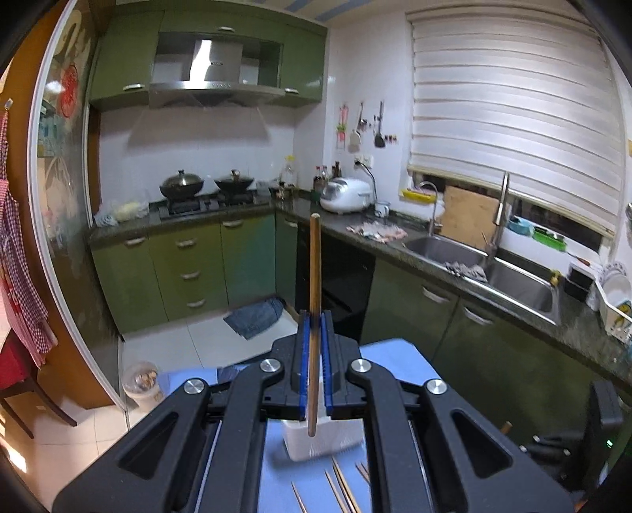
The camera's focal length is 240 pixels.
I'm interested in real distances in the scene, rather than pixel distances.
distance from the point at 198,201 to the point at 218,91: 77 cm
distance from the point at 384,155 to the point at 512,207: 90 cm
distance from the point at 431,119 to the point at 335,447: 164 cm
